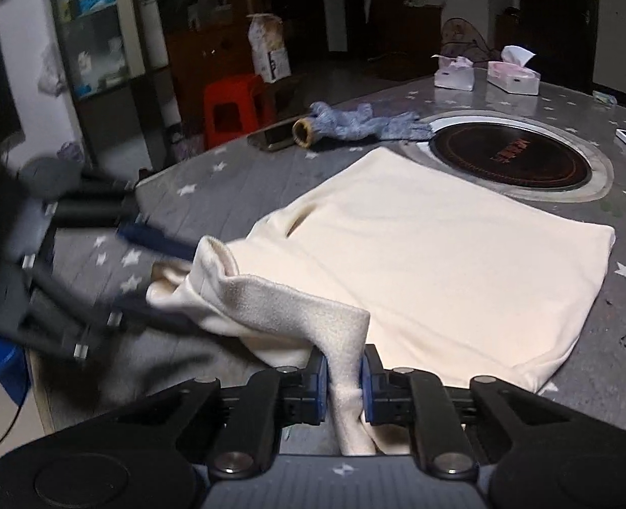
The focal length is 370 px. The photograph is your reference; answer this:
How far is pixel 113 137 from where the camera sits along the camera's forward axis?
1.754 meters

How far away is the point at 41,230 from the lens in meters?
0.182

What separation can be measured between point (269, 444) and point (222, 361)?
0.182 m

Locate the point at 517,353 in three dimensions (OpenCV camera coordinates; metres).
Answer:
(0.122, 0.060, 0.196)

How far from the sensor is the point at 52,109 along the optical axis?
4.841ft

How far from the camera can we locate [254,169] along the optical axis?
18.11 inches

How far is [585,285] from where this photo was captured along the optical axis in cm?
22.4

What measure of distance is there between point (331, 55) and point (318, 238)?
4878mm

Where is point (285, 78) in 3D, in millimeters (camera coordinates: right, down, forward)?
(-191, -1138, 2238)

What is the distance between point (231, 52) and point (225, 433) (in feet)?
8.046

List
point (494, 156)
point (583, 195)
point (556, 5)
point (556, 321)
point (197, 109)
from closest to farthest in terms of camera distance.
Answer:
1. point (556, 321)
2. point (583, 195)
3. point (494, 156)
4. point (197, 109)
5. point (556, 5)

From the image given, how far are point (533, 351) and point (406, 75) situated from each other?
400.0 centimetres

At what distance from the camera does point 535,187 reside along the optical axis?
0.367 meters

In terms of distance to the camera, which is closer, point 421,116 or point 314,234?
point 314,234

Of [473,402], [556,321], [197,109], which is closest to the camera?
[473,402]

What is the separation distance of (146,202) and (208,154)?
0.135 metres

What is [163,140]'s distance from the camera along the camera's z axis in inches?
70.74

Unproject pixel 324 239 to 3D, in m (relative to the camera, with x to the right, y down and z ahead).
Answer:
(0.010, -0.012, 0.310)

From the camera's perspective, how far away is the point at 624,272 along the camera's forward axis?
240 millimetres

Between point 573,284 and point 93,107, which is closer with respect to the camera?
point 573,284

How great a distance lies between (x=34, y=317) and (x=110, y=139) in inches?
76.91

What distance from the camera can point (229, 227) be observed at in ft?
1.171

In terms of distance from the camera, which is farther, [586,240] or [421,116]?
[421,116]
